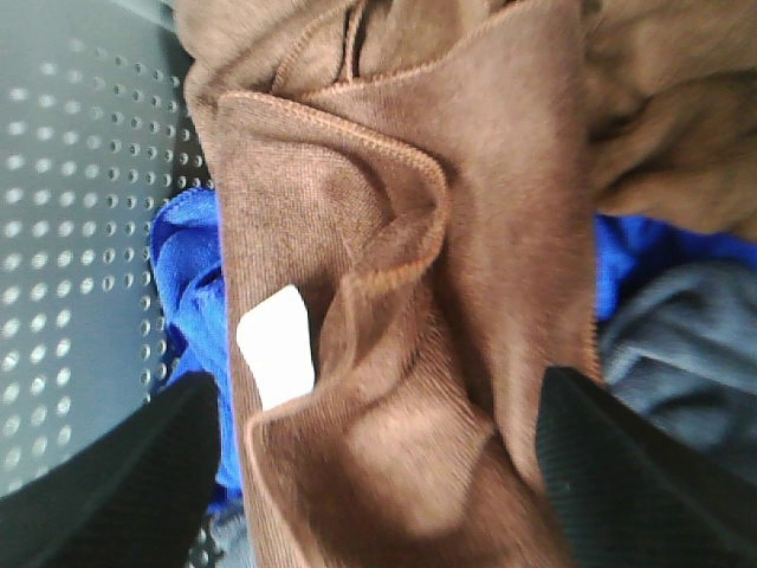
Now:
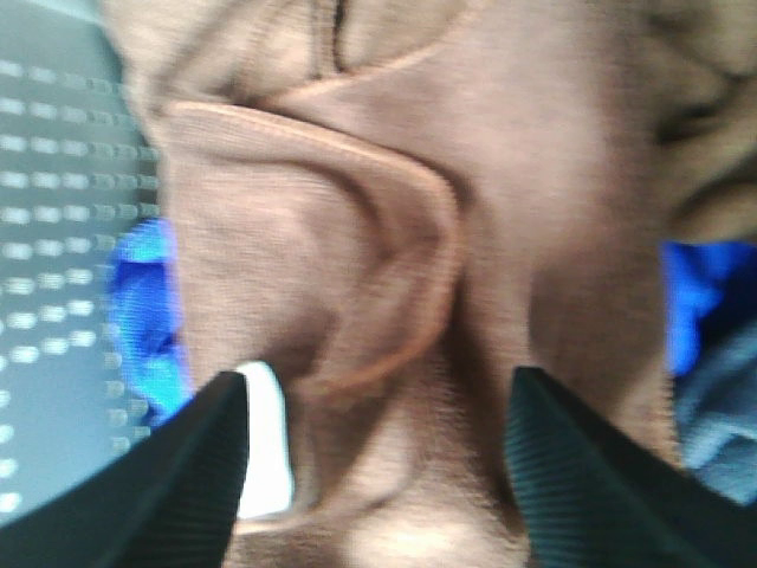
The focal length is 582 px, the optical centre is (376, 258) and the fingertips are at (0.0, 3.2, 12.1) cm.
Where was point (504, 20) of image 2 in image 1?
[486, 46]
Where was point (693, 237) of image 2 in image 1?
[615, 209]
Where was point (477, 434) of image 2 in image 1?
[451, 348]
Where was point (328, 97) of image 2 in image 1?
[346, 96]
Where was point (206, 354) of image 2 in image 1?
[241, 286]
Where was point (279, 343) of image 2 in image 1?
[298, 282]
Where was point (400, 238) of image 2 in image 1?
[399, 205]
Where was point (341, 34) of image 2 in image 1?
[362, 50]
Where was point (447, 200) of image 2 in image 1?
[437, 178]
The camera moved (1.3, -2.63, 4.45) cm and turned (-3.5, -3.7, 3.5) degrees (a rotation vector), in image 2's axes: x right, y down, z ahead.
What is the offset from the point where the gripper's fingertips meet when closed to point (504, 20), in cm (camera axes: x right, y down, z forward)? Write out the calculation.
Same point in image 1: (486, 46)
Lens distortion: small
With the camera's turn undone = (486, 46) rotated by (3.5, 3.7, -3.5) degrees = (514, -6)
Shift in y = -6 − 20 = -26 px
Pixels from centre = -6 − 258 = -264 px
Depth = (focal length × move down − pixels from centre × move ahead) / shift = (582 × (-2.63) − (-264) × 4.45) / (-26) = (-1530.66 − (-1174.8)) / (-26) = -355.86 / (-26) = 13.7 cm
Right of the camera = (x − centre x) × depth / focal length = (504 − 376) × 13.7 / 582 = 3.0 cm
Down from the camera = (y − centre y) × depth / focal length = (20 − 258) × 13.7 / 582 = -5.6 cm
Offset = (right, down, depth) − fingertips = (3.0, -5.6, 13.7) − (0.0, 3.2, 12.1) = (3.0, -8.8, 1.6) cm
Would the fingertips close on that exact spot? no
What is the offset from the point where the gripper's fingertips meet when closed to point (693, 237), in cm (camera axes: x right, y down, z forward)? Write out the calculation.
Same point in image 1: (615, 209)
Lens distortion: small
With the camera's turn undone = (615, 209) rotated by (3.5, 3.7, -3.5) degrees = (658, 155)
Shift in y = 155 − 237 = -82 px
Pixels from centre = 155 − 258 = -103 px
Depth = (focal length × move down − pixels from centre × move ahead) / shift = (582 × (-2.63) − (-103) × 4.45) / (-82) = (-1530.66 − (-458.35)) / (-82) = -1072.31 / (-82) = 13.1 cm
Right of the camera = (x − centre x) × depth / focal length = (693 − 376) × 13.1 / 582 = 7.1 cm
Down from the camera = (y − centre y) × depth / focal length = (237 − 258) × 13.1 / 582 = -0.5 cm
Offset = (right, down, depth) − fingertips = (7.1, -0.5, 13.1) − (0.0, 3.2, 12.1) = (7.1, -3.7, 1.0) cm
Would the fingertips close on that exact spot? no
